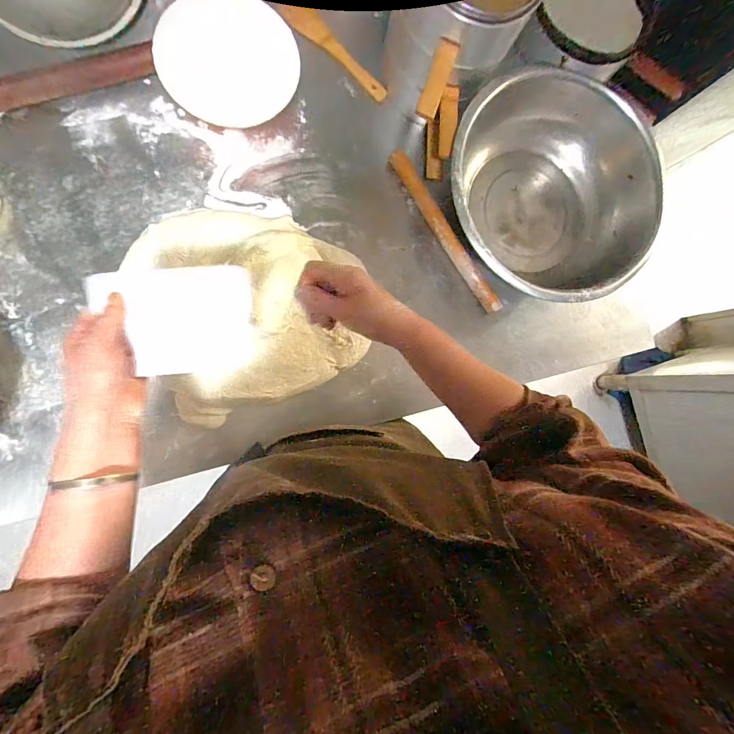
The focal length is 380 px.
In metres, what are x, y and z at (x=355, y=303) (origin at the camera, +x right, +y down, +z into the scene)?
(-0.011, -0.060, 0.355)

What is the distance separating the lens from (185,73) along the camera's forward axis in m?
0.498

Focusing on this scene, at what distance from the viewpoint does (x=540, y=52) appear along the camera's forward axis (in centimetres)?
55.5

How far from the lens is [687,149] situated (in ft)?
2.793

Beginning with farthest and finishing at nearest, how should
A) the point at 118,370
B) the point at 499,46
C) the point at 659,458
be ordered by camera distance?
the point at 659,458 > the point at 499,46 > the point at 118,370

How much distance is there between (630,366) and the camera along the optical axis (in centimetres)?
146.4

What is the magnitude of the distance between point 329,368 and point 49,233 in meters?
0.440

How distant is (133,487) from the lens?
32.4cm

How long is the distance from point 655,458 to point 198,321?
1.727 metres

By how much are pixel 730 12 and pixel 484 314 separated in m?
0.491

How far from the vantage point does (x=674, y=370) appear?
129.8cm

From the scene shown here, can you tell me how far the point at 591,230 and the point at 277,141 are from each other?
1.738 ft

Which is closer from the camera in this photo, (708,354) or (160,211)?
(160,211)

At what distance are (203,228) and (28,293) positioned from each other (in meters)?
0.259

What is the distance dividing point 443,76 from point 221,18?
29.8 cm

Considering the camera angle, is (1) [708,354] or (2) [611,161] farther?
(1) [708,354]

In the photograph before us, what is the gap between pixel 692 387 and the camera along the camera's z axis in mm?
1260

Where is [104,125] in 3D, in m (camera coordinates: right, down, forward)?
(-0.378, -0.348, 0.546)

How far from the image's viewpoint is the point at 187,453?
58.9 cm

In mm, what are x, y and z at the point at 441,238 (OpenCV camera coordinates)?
(120, -207, 609)

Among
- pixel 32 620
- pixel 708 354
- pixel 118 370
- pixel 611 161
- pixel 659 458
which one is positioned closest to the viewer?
pixel 32 620

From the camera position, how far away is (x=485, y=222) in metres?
0.654

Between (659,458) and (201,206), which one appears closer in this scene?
(201,206)
